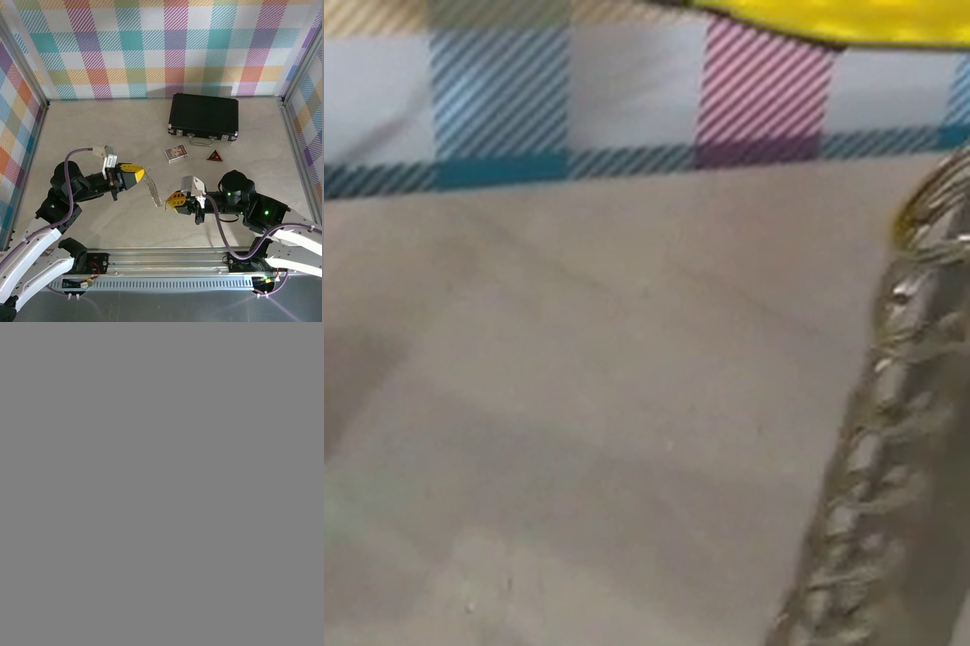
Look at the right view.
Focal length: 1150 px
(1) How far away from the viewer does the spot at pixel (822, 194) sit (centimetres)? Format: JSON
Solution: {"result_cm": 71.7}
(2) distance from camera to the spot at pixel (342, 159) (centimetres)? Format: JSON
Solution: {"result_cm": 73.6}
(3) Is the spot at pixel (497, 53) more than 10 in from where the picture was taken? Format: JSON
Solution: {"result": true}
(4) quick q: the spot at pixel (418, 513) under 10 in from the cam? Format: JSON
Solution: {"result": false}
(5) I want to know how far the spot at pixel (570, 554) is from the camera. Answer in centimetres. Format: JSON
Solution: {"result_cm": 47.5}
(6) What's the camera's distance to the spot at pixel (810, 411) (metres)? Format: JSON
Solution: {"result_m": 0.557}
